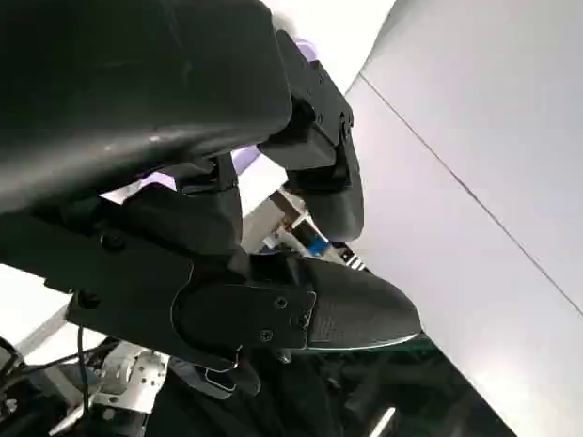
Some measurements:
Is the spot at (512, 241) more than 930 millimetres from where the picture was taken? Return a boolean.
False

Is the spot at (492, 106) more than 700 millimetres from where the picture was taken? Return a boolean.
False

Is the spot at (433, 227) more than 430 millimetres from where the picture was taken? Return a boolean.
True

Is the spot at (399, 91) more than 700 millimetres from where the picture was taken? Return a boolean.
False

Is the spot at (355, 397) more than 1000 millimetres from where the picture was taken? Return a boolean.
True

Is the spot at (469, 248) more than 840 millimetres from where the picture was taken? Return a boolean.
False

